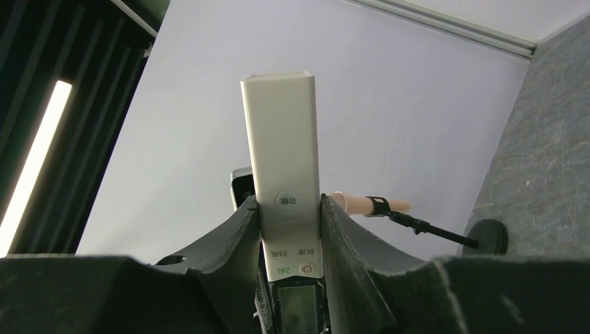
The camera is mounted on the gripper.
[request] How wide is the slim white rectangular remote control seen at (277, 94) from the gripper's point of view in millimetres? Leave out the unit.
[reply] 28
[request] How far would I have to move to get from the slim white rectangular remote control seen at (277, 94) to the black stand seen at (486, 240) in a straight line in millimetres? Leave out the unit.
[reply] 593
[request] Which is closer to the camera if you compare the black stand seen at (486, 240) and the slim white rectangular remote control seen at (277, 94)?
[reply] slim white rectangular remote control
